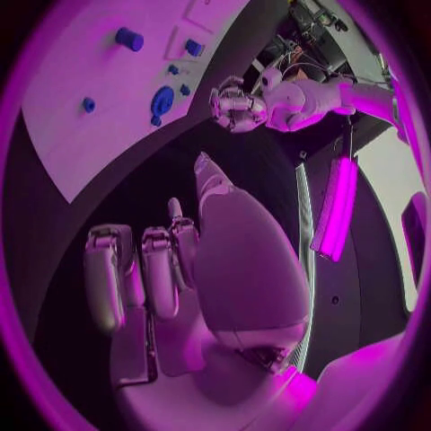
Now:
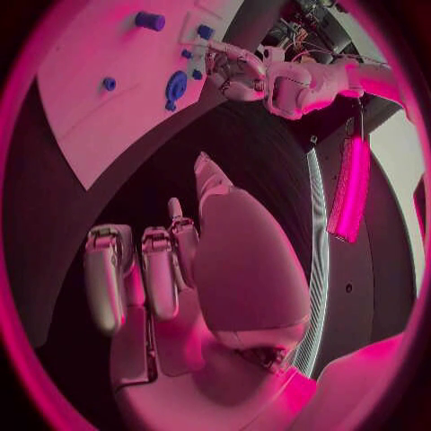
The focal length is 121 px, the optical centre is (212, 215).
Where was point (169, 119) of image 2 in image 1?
[154, 134]
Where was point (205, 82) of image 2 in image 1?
[193, 97]
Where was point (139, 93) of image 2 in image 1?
[122, 110]
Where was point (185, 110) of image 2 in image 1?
[171, 125]
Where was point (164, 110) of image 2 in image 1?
[150, 125]
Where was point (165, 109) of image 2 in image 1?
[150, 124]
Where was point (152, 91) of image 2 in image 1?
[136, 107]
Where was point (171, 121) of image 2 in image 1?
[157, 135]
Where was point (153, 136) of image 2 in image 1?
[137, 150]
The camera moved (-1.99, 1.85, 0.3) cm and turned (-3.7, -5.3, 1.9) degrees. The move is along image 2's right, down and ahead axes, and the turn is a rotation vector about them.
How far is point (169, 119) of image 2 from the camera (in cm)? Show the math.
Match in image 1: (154, 134)
Lens distortion: too large to triangulate
Estimated depth ≈ 29.3 cm
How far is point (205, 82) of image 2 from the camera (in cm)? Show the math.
Match in image 1: (193, 97)
Lens distortion: too large to triangulate
Estimated depth ≈ 29.8 cm
